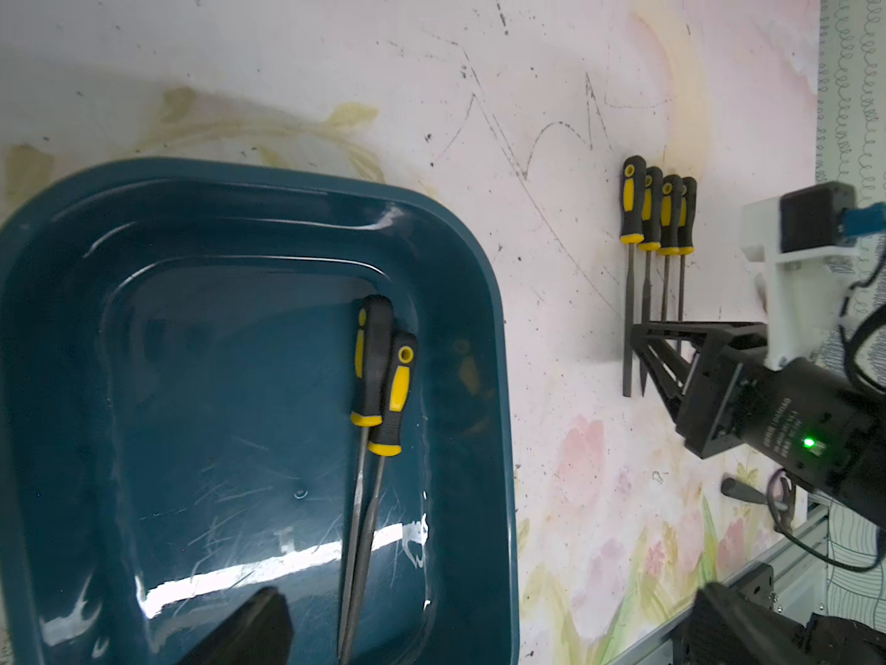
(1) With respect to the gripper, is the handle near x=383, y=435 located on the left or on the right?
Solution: left
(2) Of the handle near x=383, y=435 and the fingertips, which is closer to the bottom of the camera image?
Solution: the fingertips
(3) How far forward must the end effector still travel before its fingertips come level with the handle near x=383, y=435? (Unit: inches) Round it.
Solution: 5
